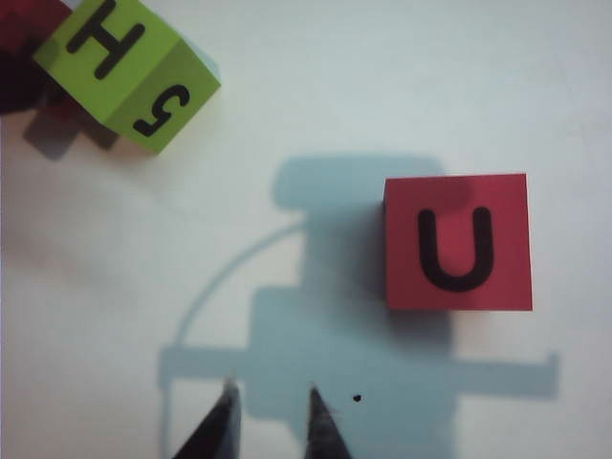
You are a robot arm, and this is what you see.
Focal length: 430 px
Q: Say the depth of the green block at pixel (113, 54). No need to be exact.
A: 19 centimetres
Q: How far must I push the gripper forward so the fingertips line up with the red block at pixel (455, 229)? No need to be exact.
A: 8 centimetres
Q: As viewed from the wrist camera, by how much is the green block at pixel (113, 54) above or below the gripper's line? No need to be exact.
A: up 5 centimetres
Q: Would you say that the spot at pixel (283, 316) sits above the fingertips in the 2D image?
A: yes
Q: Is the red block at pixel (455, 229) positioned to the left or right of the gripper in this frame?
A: right
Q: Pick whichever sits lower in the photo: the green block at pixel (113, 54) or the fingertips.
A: the fingertips
